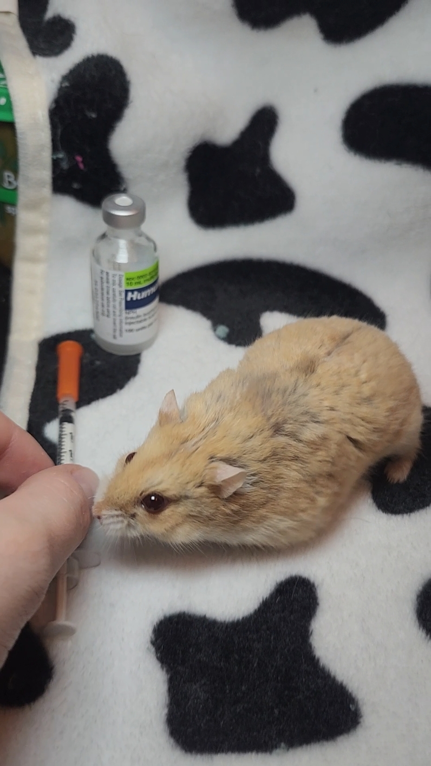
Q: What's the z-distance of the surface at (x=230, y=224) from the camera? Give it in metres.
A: 0.428 m.
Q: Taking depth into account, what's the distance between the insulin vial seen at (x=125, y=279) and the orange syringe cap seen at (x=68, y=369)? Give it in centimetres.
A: 4.2 cm.
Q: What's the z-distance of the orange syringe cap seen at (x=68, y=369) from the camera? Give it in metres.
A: 0.383 m.
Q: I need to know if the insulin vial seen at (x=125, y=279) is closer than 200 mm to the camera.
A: No.
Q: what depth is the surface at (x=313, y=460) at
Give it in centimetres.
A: 32.4 cm.
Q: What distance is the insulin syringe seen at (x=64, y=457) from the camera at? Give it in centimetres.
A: 35.7 cm.
